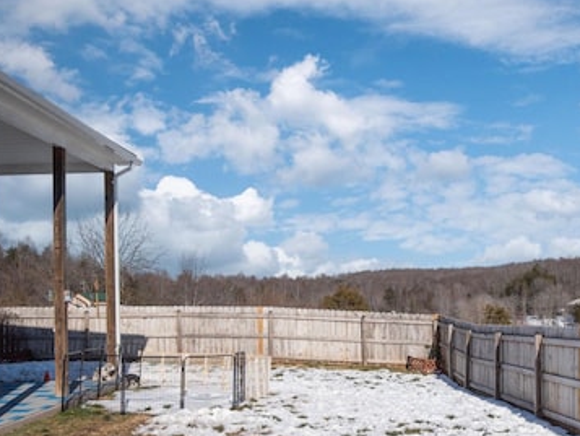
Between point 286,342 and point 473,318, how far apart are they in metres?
27.6

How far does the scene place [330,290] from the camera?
73272 mm

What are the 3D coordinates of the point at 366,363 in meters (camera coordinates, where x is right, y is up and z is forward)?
(2.13, -4.05, 19.84)

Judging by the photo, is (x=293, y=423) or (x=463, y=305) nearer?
(x=293, y=423)

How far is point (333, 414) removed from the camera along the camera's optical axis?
35.5 feet

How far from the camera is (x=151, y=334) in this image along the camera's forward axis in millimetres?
20494

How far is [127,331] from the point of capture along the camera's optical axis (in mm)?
20575

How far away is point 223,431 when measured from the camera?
9373 millimetres

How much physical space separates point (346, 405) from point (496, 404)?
101 inches

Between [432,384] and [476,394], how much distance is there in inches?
74.1

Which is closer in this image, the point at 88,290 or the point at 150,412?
the point at 150,412

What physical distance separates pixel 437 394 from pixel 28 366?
30.0 feet

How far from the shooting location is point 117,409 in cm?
1105

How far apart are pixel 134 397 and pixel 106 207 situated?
362cm

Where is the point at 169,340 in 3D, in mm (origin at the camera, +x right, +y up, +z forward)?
(-3340, -3449, 20472)

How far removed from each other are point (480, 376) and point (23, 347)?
12677 millimetres

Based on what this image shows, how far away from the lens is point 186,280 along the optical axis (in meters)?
49.0

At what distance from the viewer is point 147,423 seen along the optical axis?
978 cm

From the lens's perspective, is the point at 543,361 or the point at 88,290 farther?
the point at 88,290

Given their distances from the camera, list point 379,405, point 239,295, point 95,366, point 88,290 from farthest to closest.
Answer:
point 239,295 → point 88,290 → point 95,366 → point 379,405

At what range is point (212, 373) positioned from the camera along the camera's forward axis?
629 inches

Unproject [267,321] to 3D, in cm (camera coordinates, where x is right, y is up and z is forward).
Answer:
(-62, -292, 2041)

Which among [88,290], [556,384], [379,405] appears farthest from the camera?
[88,290]
